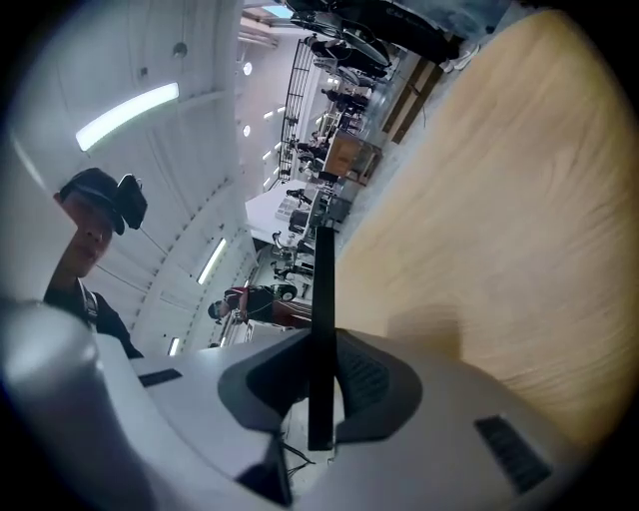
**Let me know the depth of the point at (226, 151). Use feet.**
8.0 feet.

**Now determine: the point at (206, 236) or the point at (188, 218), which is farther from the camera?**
The point at (206, 236).

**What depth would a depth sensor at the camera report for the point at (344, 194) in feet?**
10.0 feet.

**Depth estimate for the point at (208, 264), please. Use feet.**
9.6 feet.

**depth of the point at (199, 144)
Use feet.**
5.8 feet.

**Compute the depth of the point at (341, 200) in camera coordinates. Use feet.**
10.3 feet.

